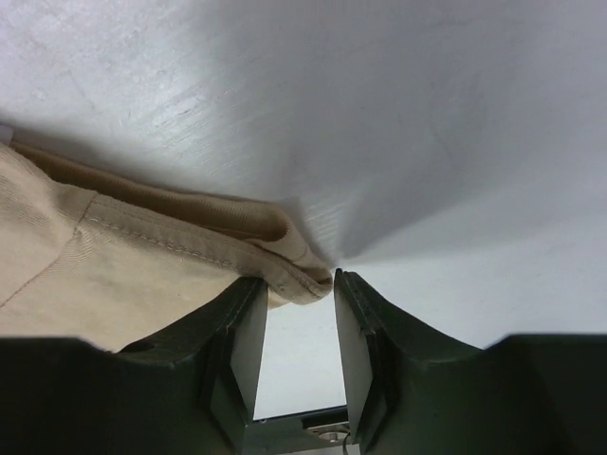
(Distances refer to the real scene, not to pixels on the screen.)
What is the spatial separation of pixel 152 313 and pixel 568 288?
0.641ft

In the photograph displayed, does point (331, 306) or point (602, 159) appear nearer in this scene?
point (602, 159)

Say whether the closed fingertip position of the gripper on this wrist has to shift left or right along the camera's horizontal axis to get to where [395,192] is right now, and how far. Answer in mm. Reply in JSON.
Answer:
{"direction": "right", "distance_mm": 35}

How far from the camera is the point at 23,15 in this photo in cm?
8.2

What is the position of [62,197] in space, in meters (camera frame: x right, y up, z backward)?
(-0.071, 0.008, -0.109)

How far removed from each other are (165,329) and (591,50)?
0.123 m

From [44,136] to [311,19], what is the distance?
0.267 feet

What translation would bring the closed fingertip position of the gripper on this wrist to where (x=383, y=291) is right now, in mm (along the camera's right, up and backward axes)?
(41, -12, -26)

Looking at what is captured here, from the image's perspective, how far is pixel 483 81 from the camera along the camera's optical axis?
0.317ft

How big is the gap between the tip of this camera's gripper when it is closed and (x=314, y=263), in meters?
0.009

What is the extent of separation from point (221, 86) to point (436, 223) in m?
0.090

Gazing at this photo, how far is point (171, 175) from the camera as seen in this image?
0.387 feet

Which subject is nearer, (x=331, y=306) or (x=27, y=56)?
(x=27, y=56)

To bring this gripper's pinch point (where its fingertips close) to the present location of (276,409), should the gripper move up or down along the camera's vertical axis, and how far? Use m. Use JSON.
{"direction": "down", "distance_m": 0.138}

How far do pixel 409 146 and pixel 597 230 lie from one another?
94 mm

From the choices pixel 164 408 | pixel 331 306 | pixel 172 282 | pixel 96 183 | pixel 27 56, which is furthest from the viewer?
pixel 331 306

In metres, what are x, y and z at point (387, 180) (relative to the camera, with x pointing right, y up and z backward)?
(0.028, 0.015, -0.122)

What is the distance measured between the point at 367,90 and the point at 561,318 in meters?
0.187

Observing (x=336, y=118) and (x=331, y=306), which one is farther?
(x=331, y=306)

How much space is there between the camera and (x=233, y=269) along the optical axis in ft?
0.442

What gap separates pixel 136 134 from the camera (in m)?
0.106

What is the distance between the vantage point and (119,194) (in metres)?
0.119

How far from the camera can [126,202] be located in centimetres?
12.1

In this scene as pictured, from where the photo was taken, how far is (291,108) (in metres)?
0.101

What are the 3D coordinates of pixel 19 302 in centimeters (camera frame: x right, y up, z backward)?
(-11.4, -3.1, -14.9)

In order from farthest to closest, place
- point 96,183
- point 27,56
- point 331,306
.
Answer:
point 331,306, point 96,183, point 27,56

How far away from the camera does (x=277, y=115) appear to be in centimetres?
10.3
